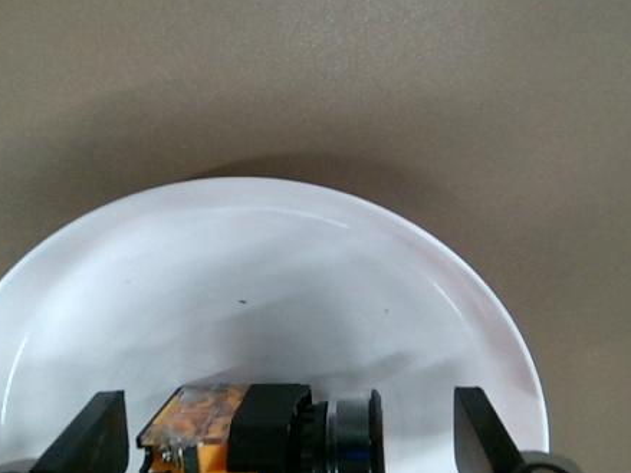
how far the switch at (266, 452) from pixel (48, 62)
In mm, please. around 128 mm
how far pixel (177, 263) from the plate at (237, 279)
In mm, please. around 19 mm
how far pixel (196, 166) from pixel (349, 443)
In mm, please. around 92 mm
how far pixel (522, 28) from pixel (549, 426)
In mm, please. around 135 mm
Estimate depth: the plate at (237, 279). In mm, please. around 177 mm
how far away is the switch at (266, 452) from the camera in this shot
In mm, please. around 155 mm
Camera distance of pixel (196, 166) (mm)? around 171 mm
